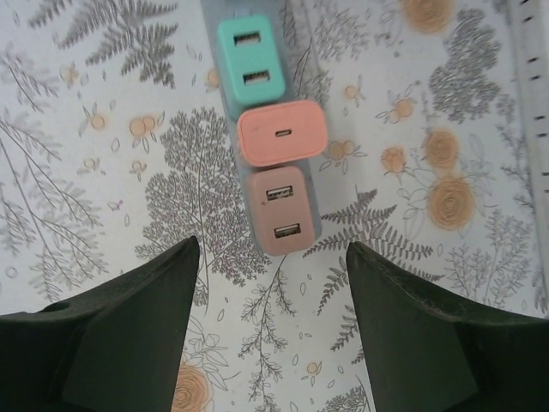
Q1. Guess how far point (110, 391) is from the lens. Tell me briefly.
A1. 7.3 cm from the camera.

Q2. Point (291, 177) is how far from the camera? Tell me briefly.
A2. Roughly 15.9 cm.

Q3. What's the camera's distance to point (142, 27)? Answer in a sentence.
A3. I'd estimate 21.4 cm.

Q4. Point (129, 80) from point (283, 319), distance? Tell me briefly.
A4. ~19.0 cm

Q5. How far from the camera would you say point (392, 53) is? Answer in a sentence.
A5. The camera is 24.3 cm from point (392, 53).

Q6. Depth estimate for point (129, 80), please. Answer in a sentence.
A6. I'd estimate 21.4 cm.

